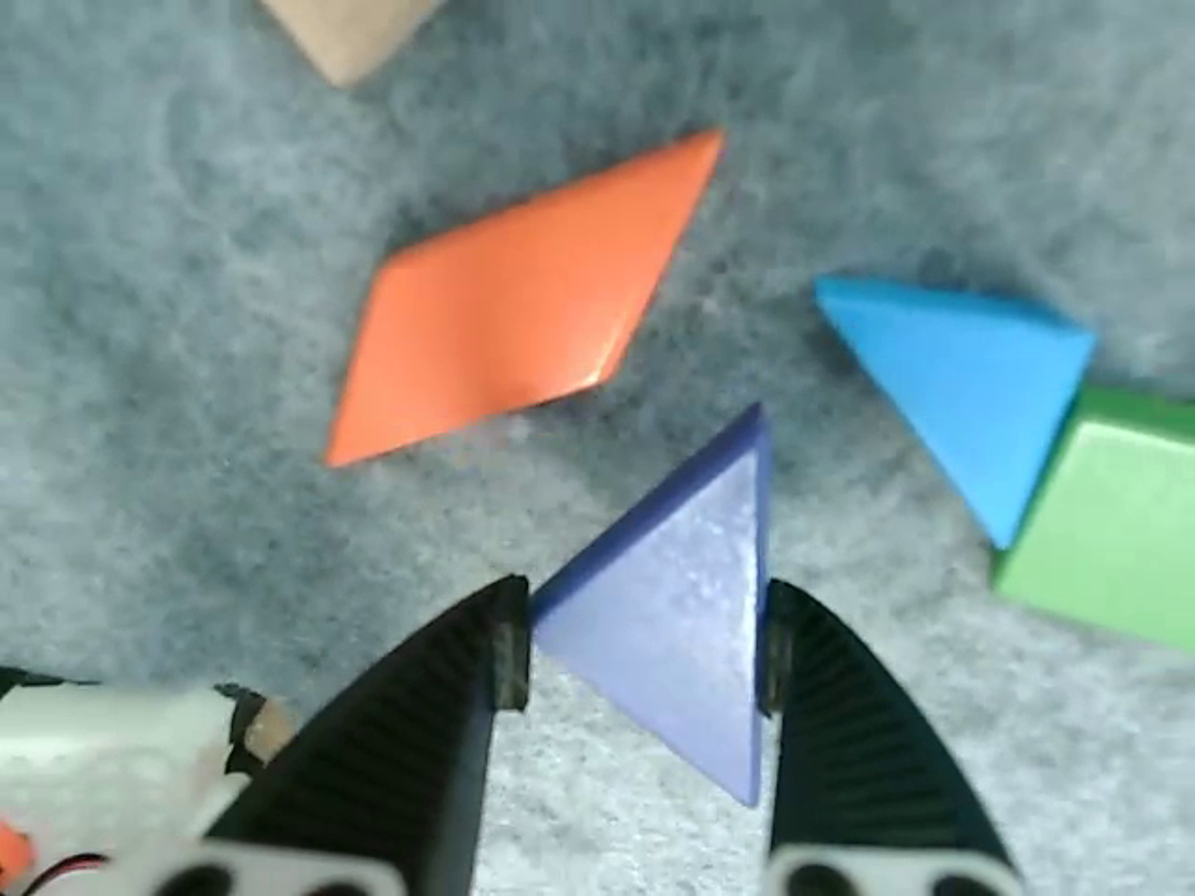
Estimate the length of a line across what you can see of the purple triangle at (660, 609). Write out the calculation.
Actual size ≈ 3.2 cm
Edge pixels: (532, 616), (767, 604)
Size in pixels = sqrt((767 - 532)^2 + (616 - 604)^2) = 235 px
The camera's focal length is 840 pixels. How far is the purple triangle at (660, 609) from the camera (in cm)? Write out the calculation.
Distance = focal length * actual size / size in pixels = 840 * 3.2 / 235 = 11.4 cm
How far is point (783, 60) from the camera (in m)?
0.101
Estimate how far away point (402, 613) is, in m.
0.155
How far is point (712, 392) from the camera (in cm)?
12.5
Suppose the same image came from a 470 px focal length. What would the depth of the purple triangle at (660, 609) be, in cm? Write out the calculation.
Distance = focal length * actual size / size in pixels = 470 * 3.2 / 235 = 6.4 cm
